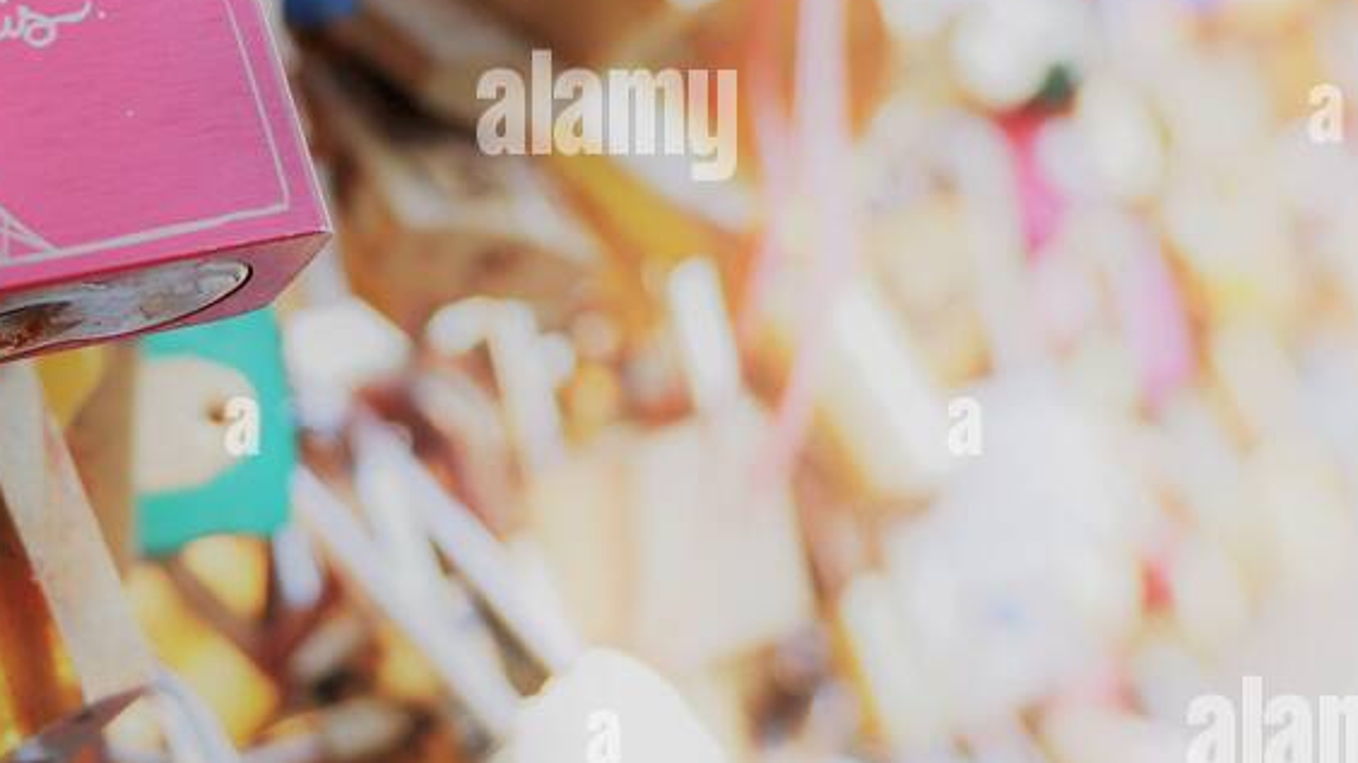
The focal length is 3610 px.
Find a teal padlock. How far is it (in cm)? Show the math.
Position in the image: (213, 432)
Edge pixels: (198, 537), (229, 318)
Apparent size = sqrt((229 - 198)**2 + (537 - 318)**2) = 221 px
Actual size ~ 2.3 cm
Distance from the camera = focal length * actual size / apparent size = 3610 * 2.3 / 221 = 37.6 cm
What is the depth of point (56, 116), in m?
0.242
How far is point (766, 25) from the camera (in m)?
0.431
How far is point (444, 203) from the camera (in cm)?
40.5
